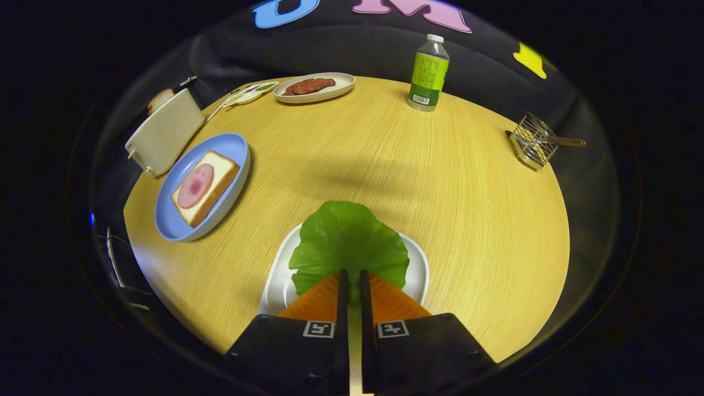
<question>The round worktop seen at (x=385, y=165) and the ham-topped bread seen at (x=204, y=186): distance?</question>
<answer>Looks like 25 centimeters.</answer>
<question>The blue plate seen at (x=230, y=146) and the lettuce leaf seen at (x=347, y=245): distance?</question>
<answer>Looks like 27 centimeters.</answer>
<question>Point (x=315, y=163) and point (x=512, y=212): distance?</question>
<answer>Looks like 30 centimeters.</answer>
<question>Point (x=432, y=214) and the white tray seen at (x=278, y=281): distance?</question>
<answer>Looks like 19 centimeters.</answer>
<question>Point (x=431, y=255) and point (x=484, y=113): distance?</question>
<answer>Looks like 48 centimeters.</answer>
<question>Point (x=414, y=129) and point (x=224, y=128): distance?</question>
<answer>Looks like 43 centimeters.</answer>
